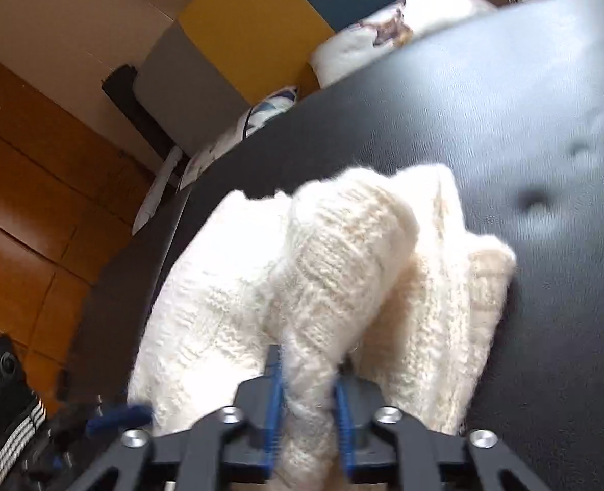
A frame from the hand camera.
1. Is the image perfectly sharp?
No, the image is somewhat soft and blurry.
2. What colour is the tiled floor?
The tiled floor is orange-brown.
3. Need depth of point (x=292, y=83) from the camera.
953 millimeters
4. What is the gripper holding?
The gripper is pinching a piece of knitted fabric.
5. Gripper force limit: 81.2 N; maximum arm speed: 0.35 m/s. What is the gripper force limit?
The gripper force limit is 81.2 N.
